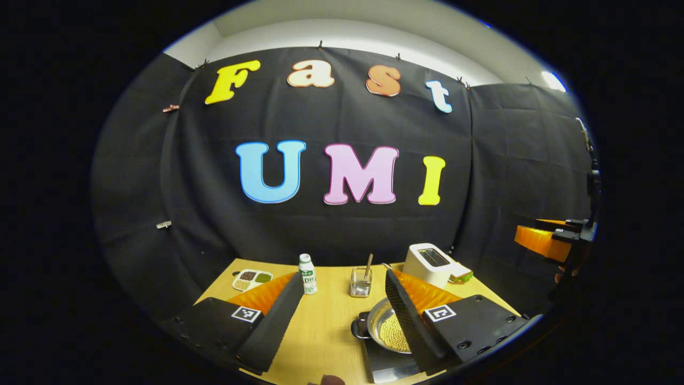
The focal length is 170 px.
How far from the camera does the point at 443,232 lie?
35.98 inches

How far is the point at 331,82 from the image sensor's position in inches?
27.00

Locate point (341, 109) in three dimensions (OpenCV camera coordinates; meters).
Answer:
(0.002, -0.461, 0.715)

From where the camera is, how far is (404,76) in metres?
0.717

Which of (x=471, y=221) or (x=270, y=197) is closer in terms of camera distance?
(x=270, y=197)

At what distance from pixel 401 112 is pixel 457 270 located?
88.8 cm

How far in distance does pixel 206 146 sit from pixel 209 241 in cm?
56.2

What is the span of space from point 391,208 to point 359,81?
30.23 inches

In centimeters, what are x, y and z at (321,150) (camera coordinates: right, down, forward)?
(-8.8, -22.8, 73.6)

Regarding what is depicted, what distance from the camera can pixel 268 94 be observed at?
63.4cm

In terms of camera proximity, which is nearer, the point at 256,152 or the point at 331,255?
the point at 256,152

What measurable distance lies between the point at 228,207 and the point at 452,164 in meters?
1.236

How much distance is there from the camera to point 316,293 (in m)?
0.555

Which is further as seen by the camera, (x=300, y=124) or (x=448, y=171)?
(x=448, y=171)

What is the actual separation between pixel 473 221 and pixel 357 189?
82.3cm

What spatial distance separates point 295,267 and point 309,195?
0.398 metres

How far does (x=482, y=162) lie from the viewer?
32.46 inches

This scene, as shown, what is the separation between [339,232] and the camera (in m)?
0.805

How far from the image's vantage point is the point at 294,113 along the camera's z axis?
0.682 m

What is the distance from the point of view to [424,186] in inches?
32.40

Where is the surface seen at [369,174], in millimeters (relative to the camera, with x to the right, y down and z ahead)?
(130, -111, 769)
